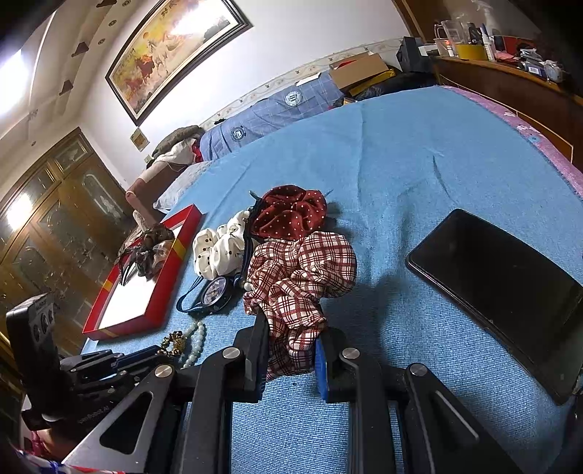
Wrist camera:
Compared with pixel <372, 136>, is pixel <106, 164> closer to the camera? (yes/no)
No
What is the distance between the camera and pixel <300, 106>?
139.5 cm
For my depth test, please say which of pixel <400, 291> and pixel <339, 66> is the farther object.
Pixel <339, 66>
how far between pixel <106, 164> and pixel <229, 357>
431.2 cm
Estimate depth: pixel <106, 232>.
275.5 cm
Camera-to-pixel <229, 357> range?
7.3 cm
